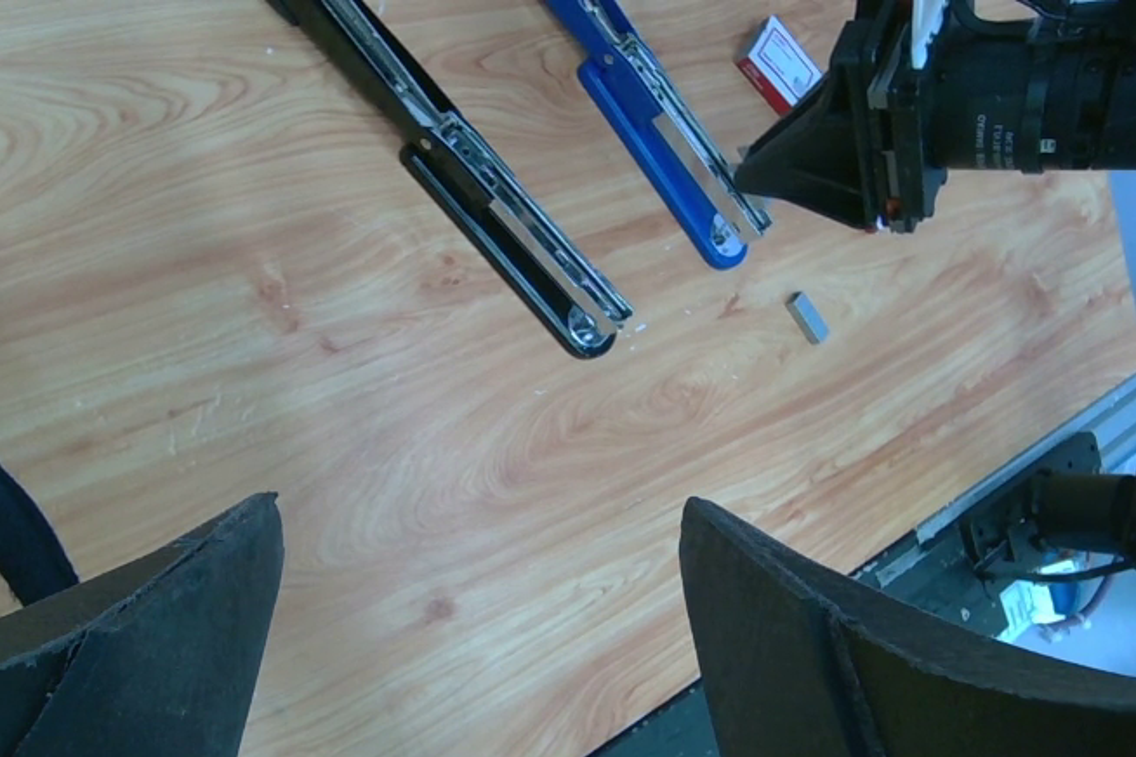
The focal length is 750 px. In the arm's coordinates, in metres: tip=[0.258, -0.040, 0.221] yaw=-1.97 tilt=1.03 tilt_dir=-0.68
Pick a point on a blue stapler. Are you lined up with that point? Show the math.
Blue stapler: at (622, 77)
Going straight down, the gripper lands at: (283, 492)
Gap right in the image ≈ 0.173 m
Gap up in the image ≈ 0.230 m
Image right, in the arm's axes = (cos(yaw), sin(yaw)) = (cos(-1.97), sin(-1.97)) = (-0.389, -0.921)
Image up, in the arm's axes = (-sin(yaw), cos(yaw)) = (0.921, -0.389)
Move = gap right × image right + gap up × image up = 0.173 × (-0.389, -0.921) + 0.230 × (0.921, -0.389) = (0.145, -0.249) m
Target = tip + move = (0.258, -0.040) + (0.145, -0.249) = (0.403, -0.289) m
Distance to move = √(0.145² + (-0.249)²) = 0.288 m
Lined up (within 0.02 m)? 0.288 ≥ 0.02, so no
